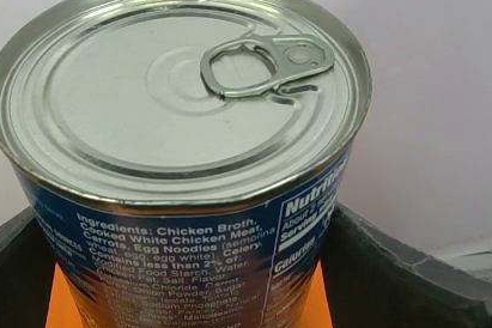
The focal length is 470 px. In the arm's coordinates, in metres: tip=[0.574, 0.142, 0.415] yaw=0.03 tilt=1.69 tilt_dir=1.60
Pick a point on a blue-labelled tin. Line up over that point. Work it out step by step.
Blue-labelled tin: at (175, 117)
Where the gripper would land: (189, 214)
Gap right in the picture ~ 0.001 m
Gap up in the picture ~ -0.021 m, after correcting for the viewing angle (in raw pixels, the point is above the landing spot)
Picture right, in the arm's axes = (cos(yaw), sin(yaw)) = (cos(0.03), sin(0.03)) = (1.000, 0.030)
Picture up, in the arm's axes = (-sin(yaw), cos(yaw)) = (-0.030, 1.000)
Move = gap right * picture right + gap up * picture up = 0.001 * (1.000, 0.030) + (-0.021) * (-0.030, 1.000) = (0.002, -0.021) m
Target = tip + move = (0.574, 0.142) + (0.002, -0.021) = (0.576, 0.121) m
Length of the move = sqrt(0.002**2 + (-0.021)**2) = 0.021 m
Lined up already (within 0.02 m)? 0.021 >= 0.02, so no
